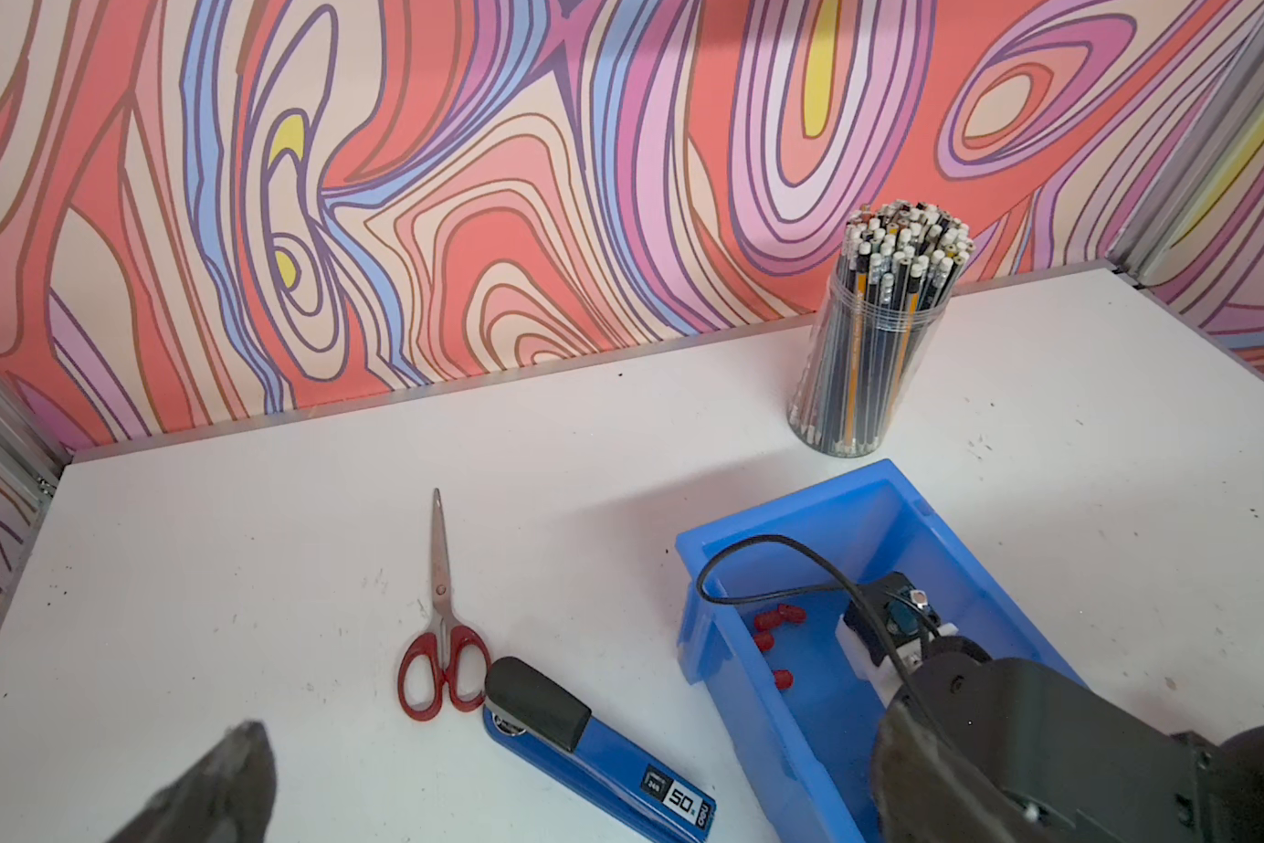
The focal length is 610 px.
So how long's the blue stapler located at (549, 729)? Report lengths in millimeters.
Approximately 144mm.
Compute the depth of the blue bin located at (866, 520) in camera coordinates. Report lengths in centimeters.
Looks like 40.2cm.
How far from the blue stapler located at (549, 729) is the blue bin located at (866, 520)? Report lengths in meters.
0.237m or so.
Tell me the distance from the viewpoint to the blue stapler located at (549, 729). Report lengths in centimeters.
Close to 34.6cm.
